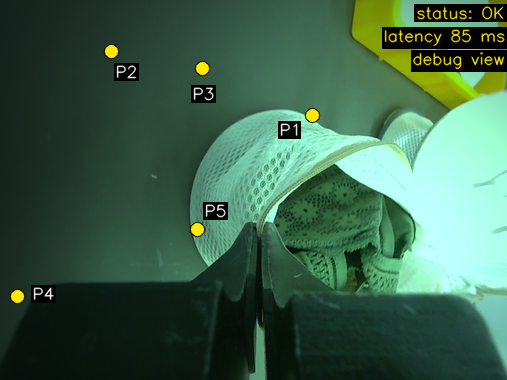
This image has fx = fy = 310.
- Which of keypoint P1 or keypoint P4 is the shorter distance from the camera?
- Keypoint P4, it seems.
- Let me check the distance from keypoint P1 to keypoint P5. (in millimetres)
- 174 mm
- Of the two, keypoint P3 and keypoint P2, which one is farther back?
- That would be keypoint P3.
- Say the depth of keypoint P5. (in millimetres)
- 229 mm from the camera.
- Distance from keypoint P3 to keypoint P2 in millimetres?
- About 67 mm apart.
